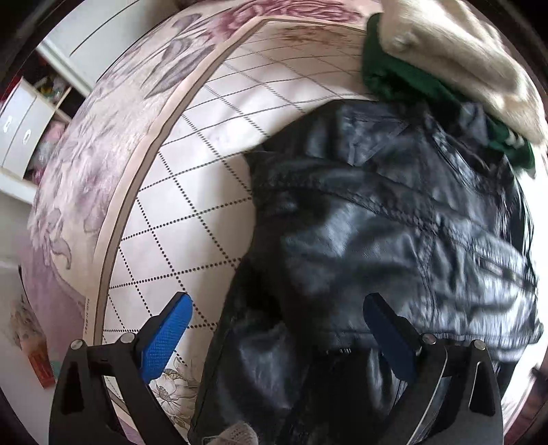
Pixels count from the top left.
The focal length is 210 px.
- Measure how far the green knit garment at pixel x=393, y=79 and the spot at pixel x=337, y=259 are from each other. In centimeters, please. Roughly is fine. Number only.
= 25
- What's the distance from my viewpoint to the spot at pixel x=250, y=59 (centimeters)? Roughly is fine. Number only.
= 26
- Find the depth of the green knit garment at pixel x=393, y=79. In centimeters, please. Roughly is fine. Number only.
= 19
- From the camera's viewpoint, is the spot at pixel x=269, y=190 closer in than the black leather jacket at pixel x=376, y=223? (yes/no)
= no
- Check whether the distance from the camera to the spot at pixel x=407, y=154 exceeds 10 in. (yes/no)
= no
